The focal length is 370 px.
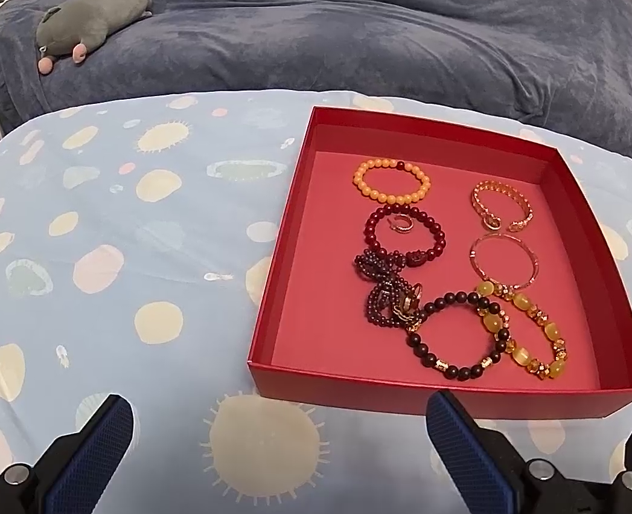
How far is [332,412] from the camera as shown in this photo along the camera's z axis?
193 mm

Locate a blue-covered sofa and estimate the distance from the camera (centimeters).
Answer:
(337,14), 83.0 centimeters

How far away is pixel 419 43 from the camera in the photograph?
747 millimetres

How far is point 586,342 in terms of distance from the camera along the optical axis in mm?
217

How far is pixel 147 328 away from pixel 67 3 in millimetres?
1121

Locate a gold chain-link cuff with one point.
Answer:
(501, 203)

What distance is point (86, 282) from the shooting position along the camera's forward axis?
0.805 feet

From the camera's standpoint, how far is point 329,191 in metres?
0.31

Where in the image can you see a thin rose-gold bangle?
(503,257)

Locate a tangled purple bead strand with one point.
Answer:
[387,296]

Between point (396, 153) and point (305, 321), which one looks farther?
point (396, 153)

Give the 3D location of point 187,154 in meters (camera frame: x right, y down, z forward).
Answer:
(-0.127, -0.105, 0.351)

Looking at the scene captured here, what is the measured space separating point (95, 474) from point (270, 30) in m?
0.94

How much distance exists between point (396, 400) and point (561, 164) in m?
0.27

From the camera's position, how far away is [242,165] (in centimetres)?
33.7

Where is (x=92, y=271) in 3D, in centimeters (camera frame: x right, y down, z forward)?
(-17.3, 0.9, 25.2)

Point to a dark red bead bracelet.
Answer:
(404, 235)

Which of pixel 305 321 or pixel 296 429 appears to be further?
pixel 305 321

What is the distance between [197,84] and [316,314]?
0.77 metres

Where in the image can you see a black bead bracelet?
(454, 338)

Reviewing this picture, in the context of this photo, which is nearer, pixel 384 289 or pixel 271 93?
pixel 384 289

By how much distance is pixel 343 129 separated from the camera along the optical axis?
323mm

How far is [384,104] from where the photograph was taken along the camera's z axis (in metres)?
0.42
